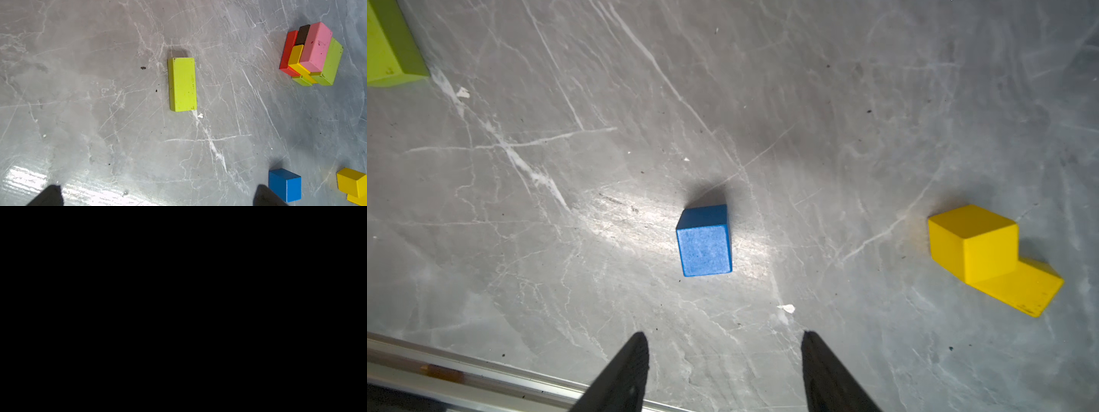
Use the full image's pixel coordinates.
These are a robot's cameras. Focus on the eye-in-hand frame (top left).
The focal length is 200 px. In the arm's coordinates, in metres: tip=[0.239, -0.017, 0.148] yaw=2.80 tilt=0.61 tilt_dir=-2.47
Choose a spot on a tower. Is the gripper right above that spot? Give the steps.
Tower: at (311, 53)
Spot straight below the gripper: (112, 136)
Error right in the image ≈ 0.261 m
Error up in the image ≈ 0.096 m
Image right, in the arm's axes = (cos(yaw), sin(yaw)) = (cos(2.80), sin(2.80)) = (-0.942, 0.335)
Image up, in the arm's axes = (-sin(yaw), cos(yaw)) = (-0.335, -0.942)
Move = error right * image right + error up * image up = 0.261 * (-0.942, 0.335) + 0.096 * (-0.335, -0.942) = (-0.278, -0.003) m
New position = tip + move = (0.239, -0.017) + (-0.278, -0.003) = (-0.039, -0.020) m
Distance to move = sqrt((-0.278)^2 + (-0.003)^2) = 0.278 m
Lined up (within 0.02 m)? 0.278 >= 0.02, so no
